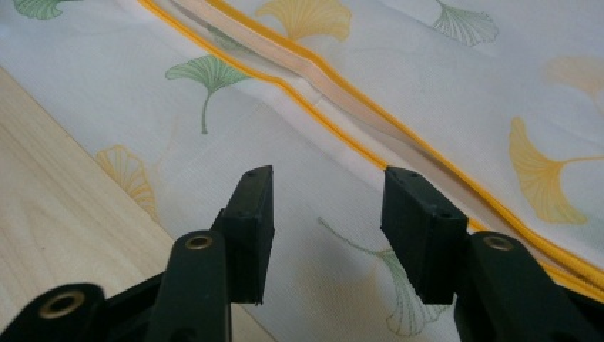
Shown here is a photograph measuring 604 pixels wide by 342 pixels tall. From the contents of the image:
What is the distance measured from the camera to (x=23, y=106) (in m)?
0.161

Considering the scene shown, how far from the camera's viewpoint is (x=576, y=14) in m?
0.204

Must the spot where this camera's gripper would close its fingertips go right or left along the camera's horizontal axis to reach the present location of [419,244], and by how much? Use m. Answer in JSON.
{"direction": "right", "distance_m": 0.020}

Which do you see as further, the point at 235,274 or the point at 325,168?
the point at 325,168

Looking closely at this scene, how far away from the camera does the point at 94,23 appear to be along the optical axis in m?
0.190

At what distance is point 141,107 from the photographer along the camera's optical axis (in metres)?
0.160

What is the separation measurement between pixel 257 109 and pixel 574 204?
154mm

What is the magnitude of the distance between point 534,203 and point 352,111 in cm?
9.3

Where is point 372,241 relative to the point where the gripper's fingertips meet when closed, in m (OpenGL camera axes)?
(0.021, -0.023, -0.017)

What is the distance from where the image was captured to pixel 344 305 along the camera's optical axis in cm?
11.8

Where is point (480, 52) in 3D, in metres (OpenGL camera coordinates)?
(0.107, 0.071, -0.184)

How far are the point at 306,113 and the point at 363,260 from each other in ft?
0.250

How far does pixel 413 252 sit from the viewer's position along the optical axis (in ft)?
0.258

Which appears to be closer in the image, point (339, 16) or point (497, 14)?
point (339, 16)

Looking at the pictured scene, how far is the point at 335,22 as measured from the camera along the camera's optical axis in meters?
0.176

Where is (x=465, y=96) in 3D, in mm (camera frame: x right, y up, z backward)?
(88, 40, -166)

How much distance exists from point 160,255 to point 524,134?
0.594 feet

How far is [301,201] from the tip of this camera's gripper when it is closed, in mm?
27

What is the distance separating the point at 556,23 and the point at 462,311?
22.4 cm

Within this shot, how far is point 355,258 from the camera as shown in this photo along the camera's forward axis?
0.126m

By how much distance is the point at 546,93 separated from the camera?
0.557 feet

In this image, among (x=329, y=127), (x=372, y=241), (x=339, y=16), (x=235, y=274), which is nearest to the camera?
(x=235, y=274)

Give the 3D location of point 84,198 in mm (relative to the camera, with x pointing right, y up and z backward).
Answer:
(-97, -13, -137)

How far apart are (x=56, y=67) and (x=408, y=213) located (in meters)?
0.201

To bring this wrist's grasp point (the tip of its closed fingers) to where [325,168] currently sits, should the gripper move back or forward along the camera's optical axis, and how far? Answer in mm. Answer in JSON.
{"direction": "forward", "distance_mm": 32}

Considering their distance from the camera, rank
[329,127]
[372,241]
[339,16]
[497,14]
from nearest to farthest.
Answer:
[372,241] → [329,127] → [339,16] → [497,14]

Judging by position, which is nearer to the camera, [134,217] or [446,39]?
[134,217]
